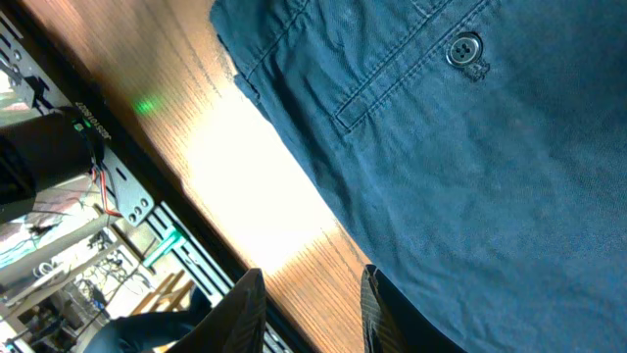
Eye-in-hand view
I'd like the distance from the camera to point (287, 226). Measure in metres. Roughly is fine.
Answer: 0.28 metres
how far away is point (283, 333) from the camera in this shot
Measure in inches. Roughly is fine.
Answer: 13 inches
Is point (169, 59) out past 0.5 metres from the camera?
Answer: No
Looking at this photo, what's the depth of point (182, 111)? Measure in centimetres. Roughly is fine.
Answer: 27 centimetres
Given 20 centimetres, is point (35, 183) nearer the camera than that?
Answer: No
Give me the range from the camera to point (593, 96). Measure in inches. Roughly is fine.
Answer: 5 inches
